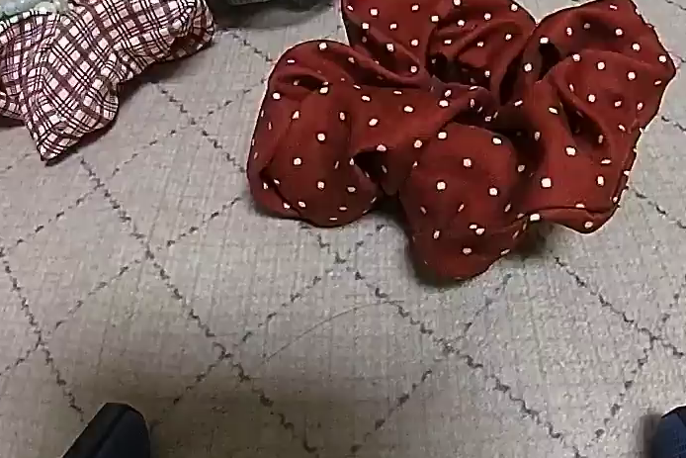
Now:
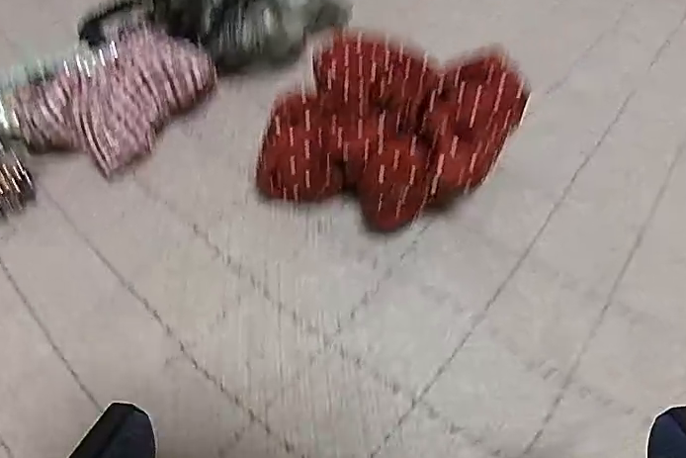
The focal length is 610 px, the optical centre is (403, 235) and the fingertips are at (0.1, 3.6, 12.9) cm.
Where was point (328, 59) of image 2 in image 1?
out of view
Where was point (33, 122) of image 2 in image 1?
out of view
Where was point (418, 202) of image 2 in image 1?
[500, 237]
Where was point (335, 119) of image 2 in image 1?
[371, 87]
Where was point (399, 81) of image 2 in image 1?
[473, 35]
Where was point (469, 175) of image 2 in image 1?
[585, 194]
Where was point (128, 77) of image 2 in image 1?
[83, 23]
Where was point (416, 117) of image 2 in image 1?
[500, 93]
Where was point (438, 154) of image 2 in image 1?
[534, 156]
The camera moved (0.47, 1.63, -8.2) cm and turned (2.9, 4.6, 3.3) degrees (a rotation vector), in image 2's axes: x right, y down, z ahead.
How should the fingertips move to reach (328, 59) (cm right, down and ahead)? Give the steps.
In image 1: out of view, so can't triangulate
Depth by eye ≈ 23.1 cm
Right of the camera ≈ -2.9 cm
Down from the camera ≈ -6.9 cm
From the fingertips = (right, down, depth) - fingertips = (-2.9, -6.9, 23.1) - (0.1, 3.6, 12.9) = (-3.0, -10.5, 10.2) cm
Between the fingers? no
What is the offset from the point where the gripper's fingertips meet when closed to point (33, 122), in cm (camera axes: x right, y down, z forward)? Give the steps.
In image 1: out of view, so can't triangulate
Depth by eye ≈ 23.1 cm
Right of the camera ≈ -16.4 cm
Down from the camera ≈ -5.0 cm
From the fingertips = (right, down, depth) - fingertips = (-16.4, -5.0, 23.1) - (0.1, 3.6, 12.9) = (-16.5, -8.6, 10.2) cm
Between the fingers? no
